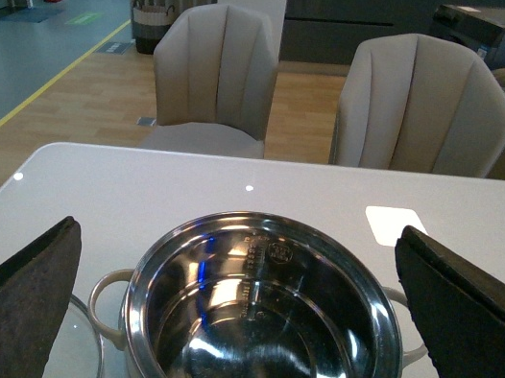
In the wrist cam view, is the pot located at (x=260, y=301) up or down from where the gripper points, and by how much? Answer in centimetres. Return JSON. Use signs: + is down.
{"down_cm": 29.3}

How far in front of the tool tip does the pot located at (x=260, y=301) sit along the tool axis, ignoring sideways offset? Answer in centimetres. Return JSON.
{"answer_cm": 21.4}

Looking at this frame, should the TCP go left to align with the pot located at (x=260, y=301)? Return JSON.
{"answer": false}

